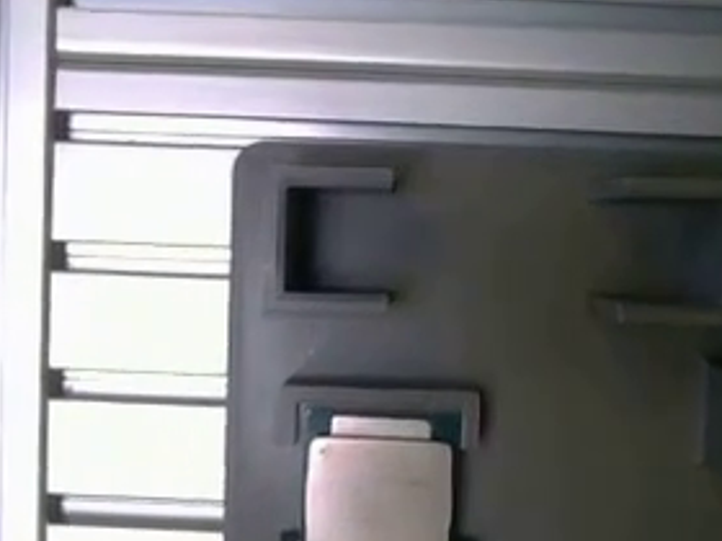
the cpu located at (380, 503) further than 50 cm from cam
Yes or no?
No
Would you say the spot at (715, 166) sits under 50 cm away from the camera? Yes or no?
Yes
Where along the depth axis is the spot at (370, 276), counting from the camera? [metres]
0.305 m
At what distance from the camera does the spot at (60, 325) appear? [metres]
0.314 m
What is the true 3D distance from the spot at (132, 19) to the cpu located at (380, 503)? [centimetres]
16.2 cm
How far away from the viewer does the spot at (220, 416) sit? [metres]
0.314 m
